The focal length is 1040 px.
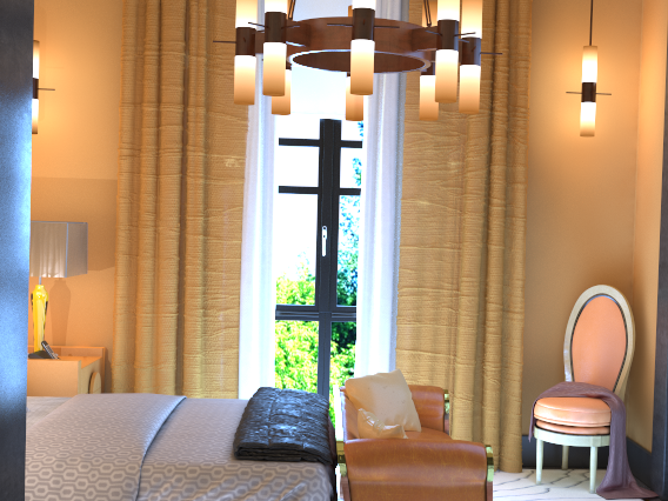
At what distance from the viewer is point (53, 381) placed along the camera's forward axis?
5656 mm

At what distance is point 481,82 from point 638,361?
1.93 m

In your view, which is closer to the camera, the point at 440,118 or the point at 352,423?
the point at 352,423

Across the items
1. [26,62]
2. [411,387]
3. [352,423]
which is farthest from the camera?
[411,387]

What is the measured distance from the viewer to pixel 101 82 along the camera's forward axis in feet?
20.8

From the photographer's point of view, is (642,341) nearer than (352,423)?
No

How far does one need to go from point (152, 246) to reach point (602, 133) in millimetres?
2808

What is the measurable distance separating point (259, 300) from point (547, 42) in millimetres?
2357

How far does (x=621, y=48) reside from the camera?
6348 mm

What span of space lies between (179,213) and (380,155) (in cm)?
123

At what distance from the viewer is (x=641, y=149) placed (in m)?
6.29

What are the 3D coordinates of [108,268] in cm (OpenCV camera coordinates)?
(-135, 11, 635)

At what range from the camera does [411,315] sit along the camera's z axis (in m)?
6.22

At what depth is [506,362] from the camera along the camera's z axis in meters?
6.23

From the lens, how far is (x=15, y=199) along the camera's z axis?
8.37ft

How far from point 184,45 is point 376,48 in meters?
2.28

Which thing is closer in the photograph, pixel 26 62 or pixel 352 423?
pixel 26 62

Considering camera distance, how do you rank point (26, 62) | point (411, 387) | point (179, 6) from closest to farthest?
point (26, 62)
point (411, 387)
point (179, 6)

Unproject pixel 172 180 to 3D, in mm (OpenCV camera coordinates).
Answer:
(-932, -405, 6115)

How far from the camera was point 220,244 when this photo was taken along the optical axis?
620 cm

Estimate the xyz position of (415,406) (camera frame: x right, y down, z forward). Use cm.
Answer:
(43, 82, 547)

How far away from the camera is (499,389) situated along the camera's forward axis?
6.18m

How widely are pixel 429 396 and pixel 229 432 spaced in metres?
1.40
